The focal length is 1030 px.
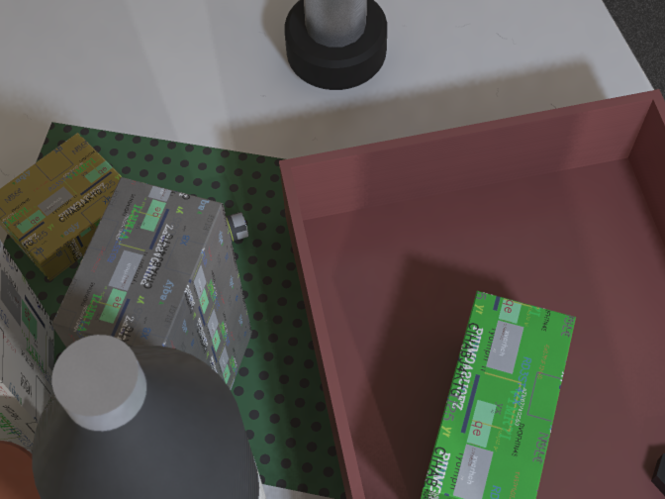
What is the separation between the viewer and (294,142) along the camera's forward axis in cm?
77.1

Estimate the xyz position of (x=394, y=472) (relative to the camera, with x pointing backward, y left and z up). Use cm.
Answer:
(-64.8, -3.9, -14.1)

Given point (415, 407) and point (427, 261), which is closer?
point (415, 407)

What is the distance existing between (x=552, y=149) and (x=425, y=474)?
24.4 cm

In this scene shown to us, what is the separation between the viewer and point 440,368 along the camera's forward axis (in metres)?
0.680

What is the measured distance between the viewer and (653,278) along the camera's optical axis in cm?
70.8

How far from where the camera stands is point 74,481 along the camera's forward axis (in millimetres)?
387

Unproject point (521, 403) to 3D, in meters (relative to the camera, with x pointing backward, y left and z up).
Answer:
(-0.593, -0.108, -0.088)

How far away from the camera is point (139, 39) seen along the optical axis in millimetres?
821

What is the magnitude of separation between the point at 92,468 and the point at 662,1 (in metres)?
1.579

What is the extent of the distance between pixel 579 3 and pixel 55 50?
0.421 metres

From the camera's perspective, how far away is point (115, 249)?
532mm

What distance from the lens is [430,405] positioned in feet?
2.193

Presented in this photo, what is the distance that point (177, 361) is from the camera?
41.8 cm

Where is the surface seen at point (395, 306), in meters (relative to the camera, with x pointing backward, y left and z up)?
(-0.702, -0.043, -0.039)

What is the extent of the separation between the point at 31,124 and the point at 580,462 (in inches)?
18.50

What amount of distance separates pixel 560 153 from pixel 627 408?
0.184 meters

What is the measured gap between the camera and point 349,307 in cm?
70.2

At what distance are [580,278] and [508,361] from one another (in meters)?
0.132

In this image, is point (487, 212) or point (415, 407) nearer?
point (415, 407)
